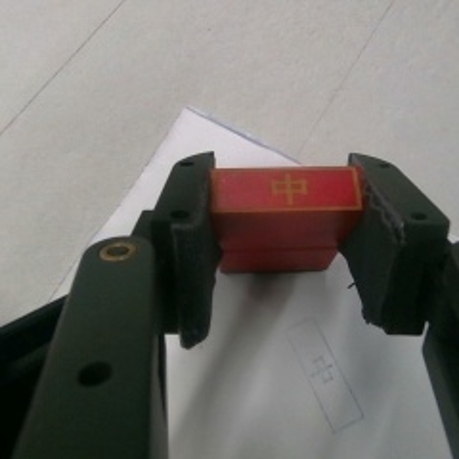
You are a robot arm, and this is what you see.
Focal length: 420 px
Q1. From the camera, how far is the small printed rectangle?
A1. 4.5 in.

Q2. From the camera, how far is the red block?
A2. 3.8 in.

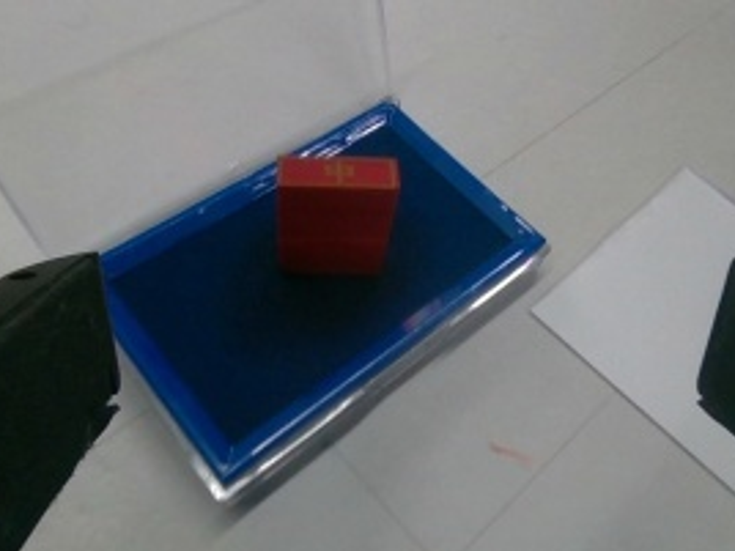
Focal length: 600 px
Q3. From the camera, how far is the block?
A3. 6.6 in.

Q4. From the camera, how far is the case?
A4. 6.6 in.

